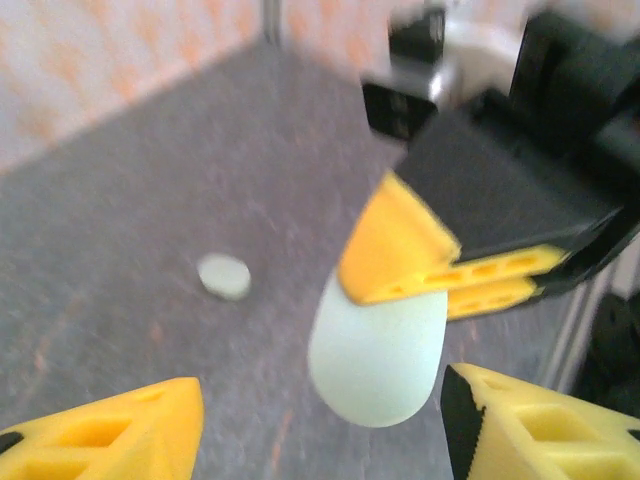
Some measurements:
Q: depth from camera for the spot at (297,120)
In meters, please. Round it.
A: ~0.66 meters
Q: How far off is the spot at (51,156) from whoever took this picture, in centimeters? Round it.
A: ~57 centimeters
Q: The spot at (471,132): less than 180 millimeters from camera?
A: yes
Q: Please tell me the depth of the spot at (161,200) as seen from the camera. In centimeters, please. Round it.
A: ~54 centimeters
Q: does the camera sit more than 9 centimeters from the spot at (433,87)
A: yes
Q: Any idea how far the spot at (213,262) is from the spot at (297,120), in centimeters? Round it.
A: ~32 centimeters
